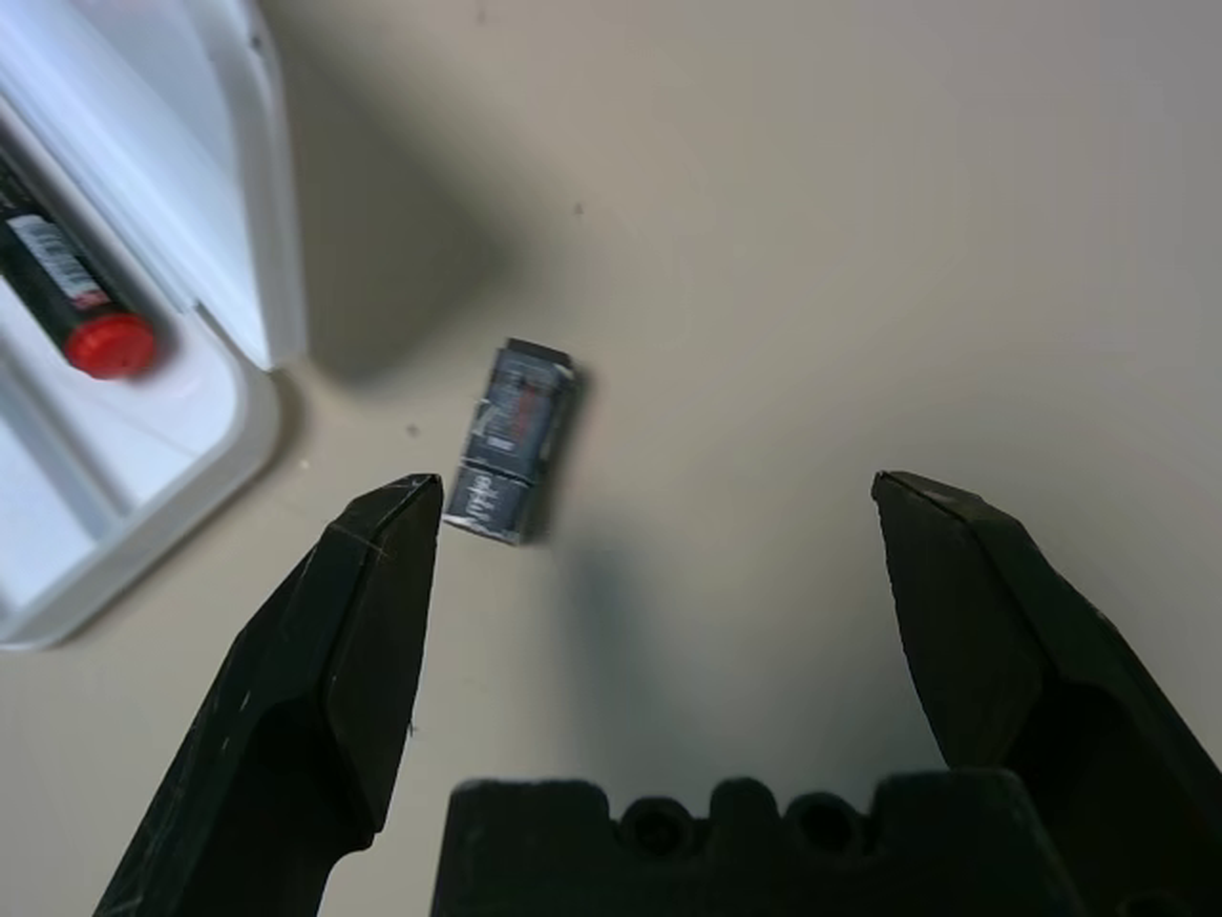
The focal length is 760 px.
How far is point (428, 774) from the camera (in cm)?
16.0
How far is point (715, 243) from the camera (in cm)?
18.1
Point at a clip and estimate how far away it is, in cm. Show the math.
Location: (510, 440)
Edge pixels: (489, 536), (545, 348)
Span in pixels = √((545 - 489)² + (536 - 348)²) = 196 px
Actual span ≈ 4.3 cm
Distance from the camera = focal length × actual span / span in pixels = 760 × 4.3 / 196 = 16.7 cm
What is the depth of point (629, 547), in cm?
16.8
